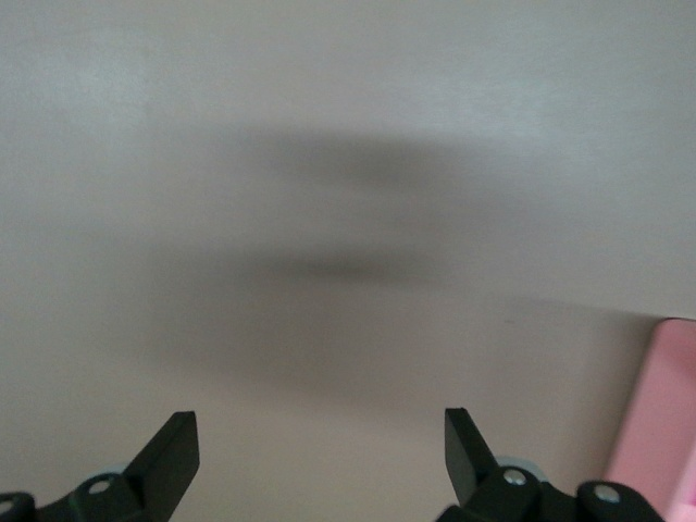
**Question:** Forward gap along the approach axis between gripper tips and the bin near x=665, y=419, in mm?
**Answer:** around 140 millimetres

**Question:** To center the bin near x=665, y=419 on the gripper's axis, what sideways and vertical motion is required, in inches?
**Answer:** right by 9.8 inches; down by 3.0 inches

